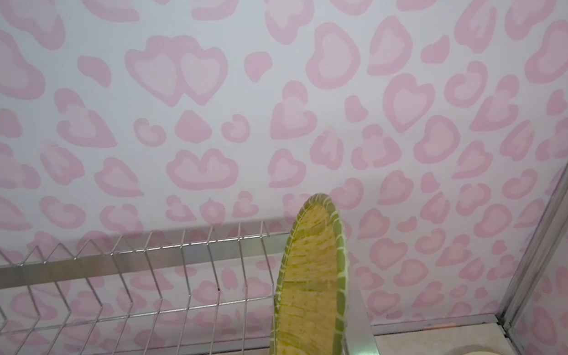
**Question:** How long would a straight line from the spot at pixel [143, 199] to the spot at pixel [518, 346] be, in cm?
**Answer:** about 80.2 centimeters

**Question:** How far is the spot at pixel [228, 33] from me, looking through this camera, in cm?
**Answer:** about 40.5 centimeters

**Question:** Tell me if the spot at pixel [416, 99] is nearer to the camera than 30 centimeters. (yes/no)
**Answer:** no

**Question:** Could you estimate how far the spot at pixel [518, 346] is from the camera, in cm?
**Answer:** about 58.1 centimeters

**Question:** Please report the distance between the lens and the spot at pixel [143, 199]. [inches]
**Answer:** about 20.0 inches

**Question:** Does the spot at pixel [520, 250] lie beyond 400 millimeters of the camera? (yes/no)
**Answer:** yes

